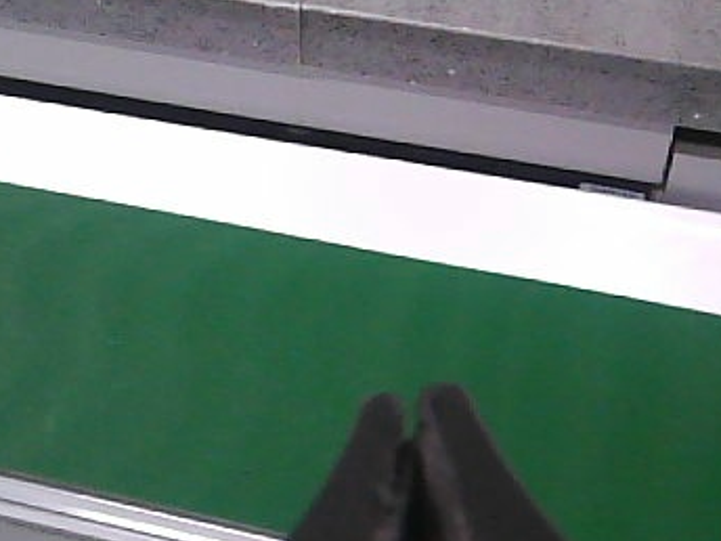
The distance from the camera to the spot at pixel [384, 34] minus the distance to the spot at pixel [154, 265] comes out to 14 cm.
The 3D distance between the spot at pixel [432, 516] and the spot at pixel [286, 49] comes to 52 cm.
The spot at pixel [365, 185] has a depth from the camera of 60 cm.
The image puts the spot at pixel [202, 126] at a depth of 65 cm.
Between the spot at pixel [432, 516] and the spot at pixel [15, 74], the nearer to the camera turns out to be the spot at pixel [432, 516].
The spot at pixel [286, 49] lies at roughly 59 cm from the camera.
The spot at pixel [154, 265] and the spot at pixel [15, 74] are 29 cm apart.
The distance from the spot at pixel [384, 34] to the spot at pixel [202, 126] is 15 cm.
